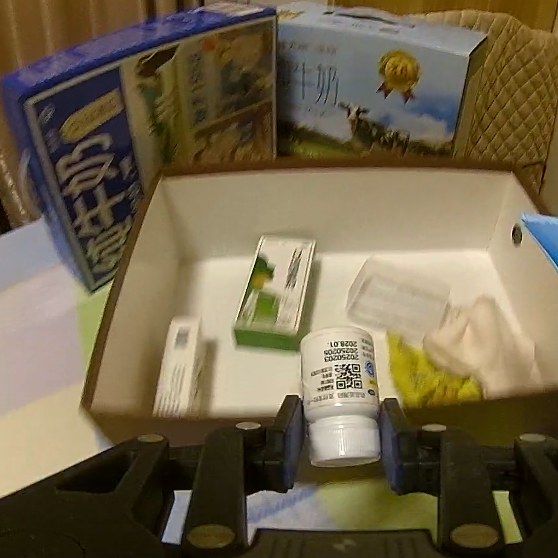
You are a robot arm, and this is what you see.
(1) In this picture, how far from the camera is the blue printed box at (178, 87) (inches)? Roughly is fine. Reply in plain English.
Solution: The camera sees the blue printed box at (178, 87) at a depth of 15in.
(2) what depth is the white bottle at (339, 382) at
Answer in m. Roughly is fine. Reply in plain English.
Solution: Seen from the camera, the white bottle at (339, 382) lies at a depth of 0.15m.
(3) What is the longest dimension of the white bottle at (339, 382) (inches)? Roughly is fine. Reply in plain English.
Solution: Judging from the image, the white bottle at (339, 382) is about 2in long.
